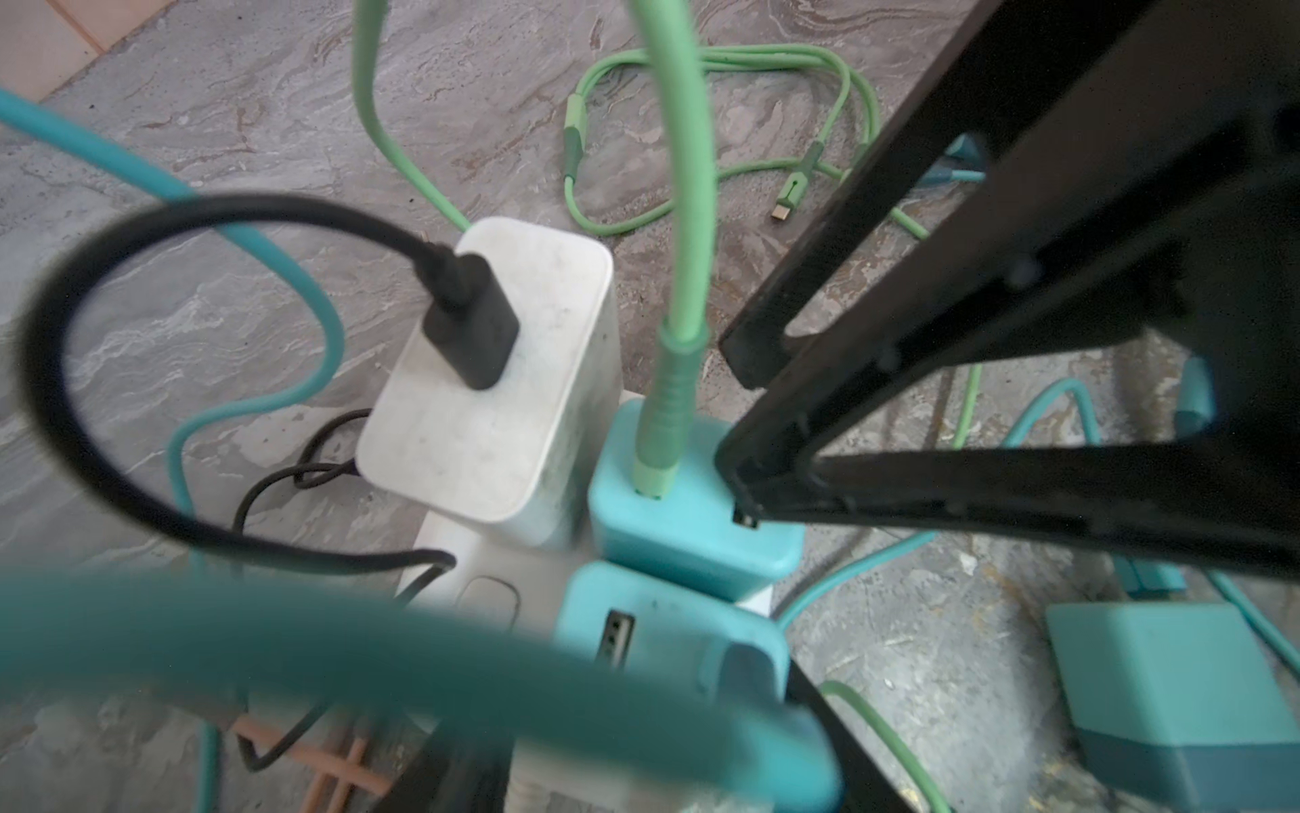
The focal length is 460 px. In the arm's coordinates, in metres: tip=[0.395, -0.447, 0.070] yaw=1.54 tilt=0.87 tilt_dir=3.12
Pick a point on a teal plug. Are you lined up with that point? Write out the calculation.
Teal plug: at (676, 536)
Spot straight below the gripper: (638, 660)
Error right in the picture ≈ 0.007 m
Error up in the picture ≈ 0.023 m
Picture right, in the arm's axes = (cos(yaw), sin(yaw)) = (cos(1.54), sin(1.54)) = (0.031, 1.000)
Picture up, in the arm's axes = (-sin(yaw), cos(yaw)) = (-1.000, 0.031)
Move = error right × picture right + error up × picture up = 0.007 × (0.031, 1.000) + 0.023 × (-1.000, 0.031) = (-0.023, 0.008) m
Target = tip + move = (0.395, -0.447) + (-0.023, 0.008) = (0.372, -0.439) m
Length of the move = √((-0.023)² + 0.008²) = 0.024 m
Lined up (within 0.02 m)? 0.024 ≥ 0.02, so no
